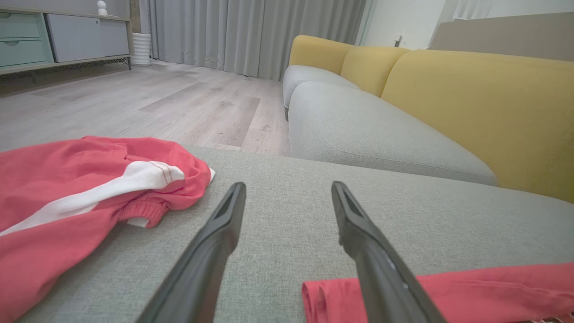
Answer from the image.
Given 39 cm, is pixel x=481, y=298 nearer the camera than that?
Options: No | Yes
Yes
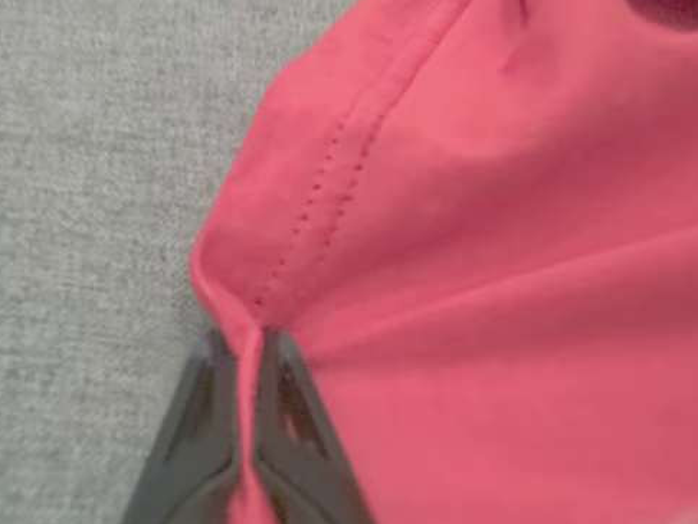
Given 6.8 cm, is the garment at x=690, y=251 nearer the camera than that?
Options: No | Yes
No
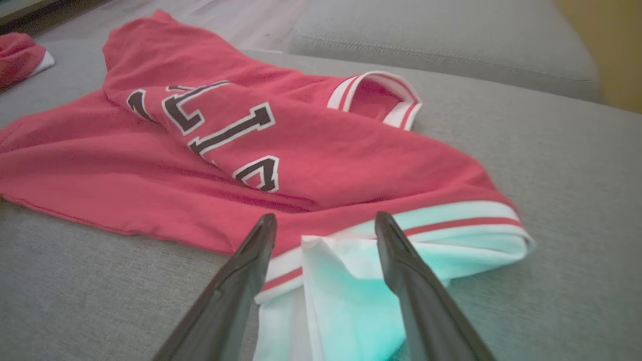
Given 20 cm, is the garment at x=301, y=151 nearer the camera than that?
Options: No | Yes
Yes
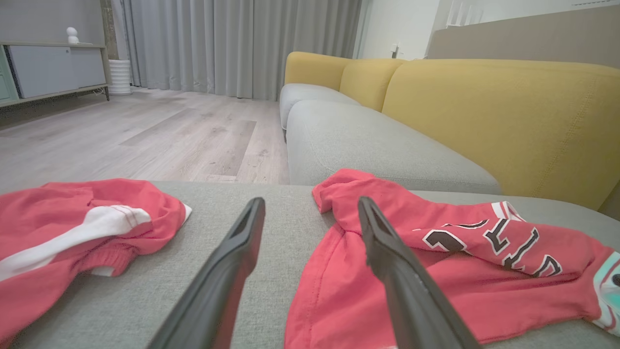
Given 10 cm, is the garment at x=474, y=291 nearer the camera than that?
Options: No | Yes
No
